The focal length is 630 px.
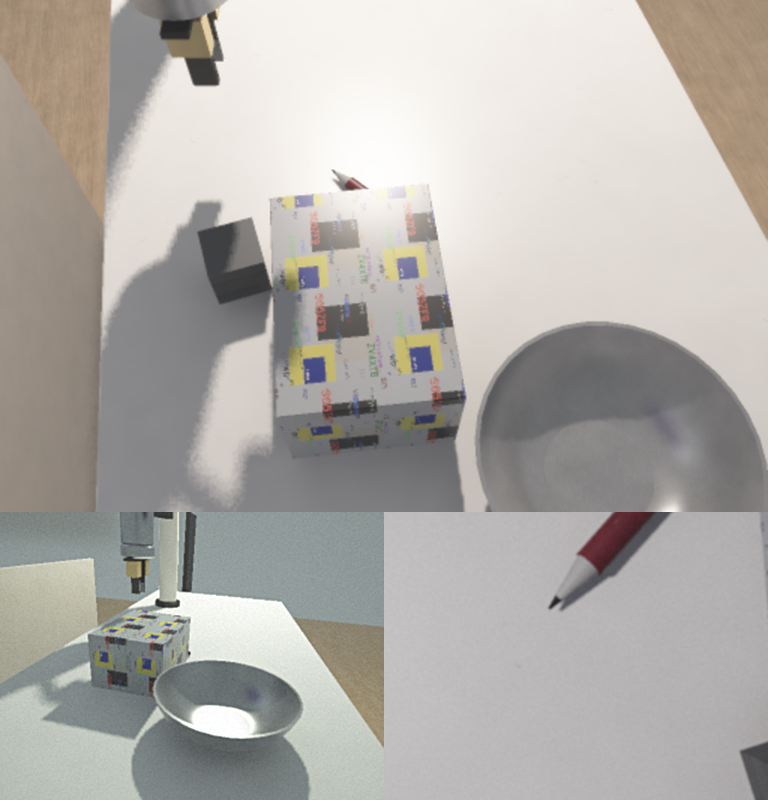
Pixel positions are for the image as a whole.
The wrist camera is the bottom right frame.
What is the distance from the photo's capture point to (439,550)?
9.97 inches

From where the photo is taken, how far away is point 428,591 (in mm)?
253

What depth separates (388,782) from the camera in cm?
25.2

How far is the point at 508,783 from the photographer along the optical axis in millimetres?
254

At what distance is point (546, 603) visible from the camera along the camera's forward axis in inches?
10.05

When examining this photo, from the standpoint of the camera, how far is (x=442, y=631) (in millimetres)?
253

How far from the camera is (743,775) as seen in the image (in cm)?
25.9

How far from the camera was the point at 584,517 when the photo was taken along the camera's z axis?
0.256 meters
